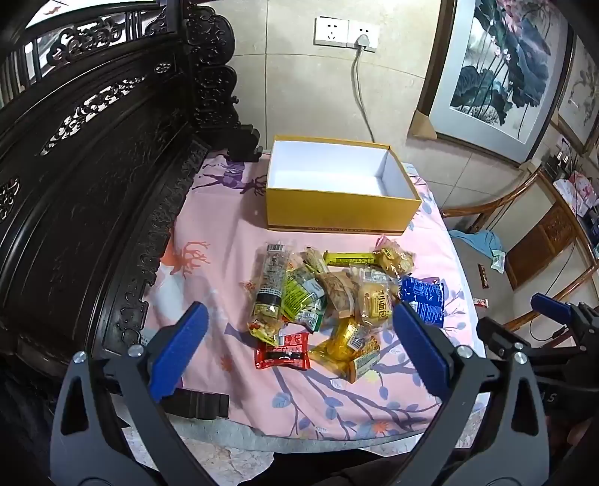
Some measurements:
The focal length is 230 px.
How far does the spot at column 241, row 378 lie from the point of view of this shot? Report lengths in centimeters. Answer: It's 30.2 cm away.
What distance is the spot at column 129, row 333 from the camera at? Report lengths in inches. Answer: Roughly 10.7 in from the viewpoint.
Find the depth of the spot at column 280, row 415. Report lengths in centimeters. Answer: It's about 26.9 cm away.
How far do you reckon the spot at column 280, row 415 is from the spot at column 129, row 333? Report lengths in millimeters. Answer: About 270 mm.
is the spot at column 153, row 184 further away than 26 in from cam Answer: No
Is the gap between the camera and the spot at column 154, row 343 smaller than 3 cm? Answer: No
